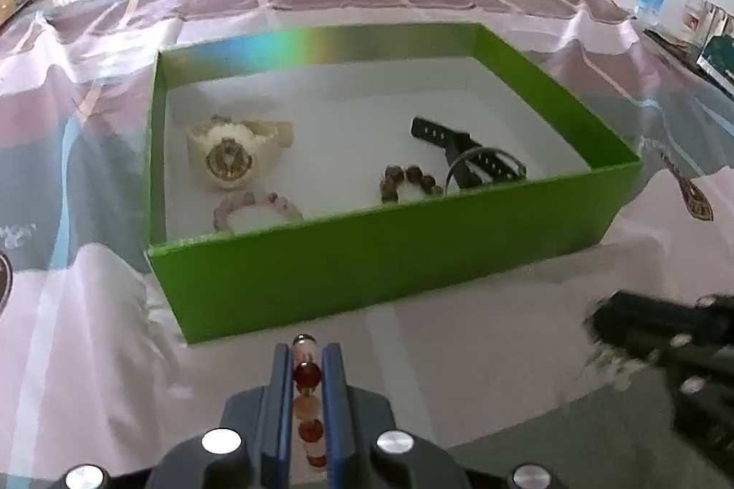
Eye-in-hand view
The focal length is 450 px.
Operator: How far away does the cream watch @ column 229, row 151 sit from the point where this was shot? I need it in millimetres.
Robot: 282 millimetres
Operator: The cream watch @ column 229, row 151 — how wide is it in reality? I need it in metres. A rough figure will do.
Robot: 0.06 metres
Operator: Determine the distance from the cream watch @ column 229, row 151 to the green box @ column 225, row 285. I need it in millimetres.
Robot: 121 millimetres
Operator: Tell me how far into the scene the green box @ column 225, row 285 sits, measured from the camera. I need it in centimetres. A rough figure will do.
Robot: 19 centimetres
